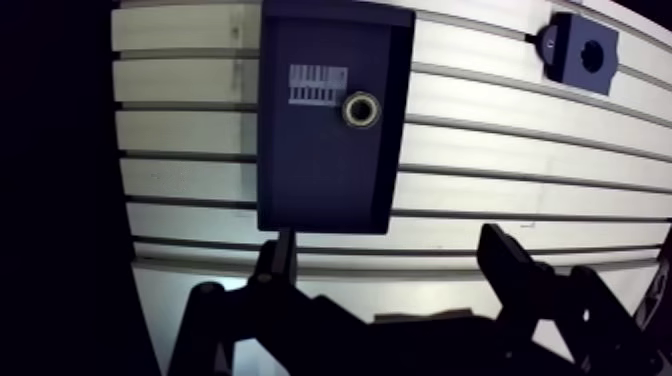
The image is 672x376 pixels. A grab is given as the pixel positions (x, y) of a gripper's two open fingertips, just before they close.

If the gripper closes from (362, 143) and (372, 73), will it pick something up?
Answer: Yes

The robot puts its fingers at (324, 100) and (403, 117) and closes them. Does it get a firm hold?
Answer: No

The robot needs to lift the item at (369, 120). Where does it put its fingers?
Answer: [[350, 143], [363, 71]]

